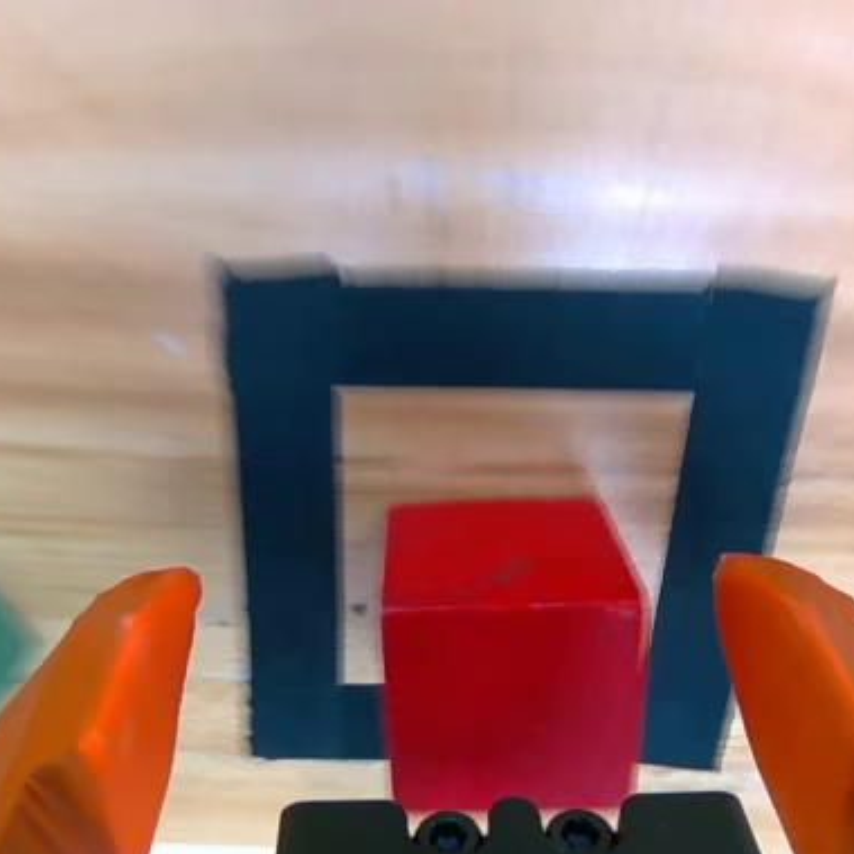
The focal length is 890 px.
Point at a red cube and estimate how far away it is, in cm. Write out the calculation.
Pixel: (515, 601)
Endpoints: (383, 653), (646, 653)
Apparent span = 646 − 383 = 263 px
Real span ≈ 3.8 cm
Distance from the camera = focal length × real span / apparent span = 890 × 3.8 / 263 = 12.9 cm
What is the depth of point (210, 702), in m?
0.189
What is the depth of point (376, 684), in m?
0.185
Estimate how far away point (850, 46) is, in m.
0.133
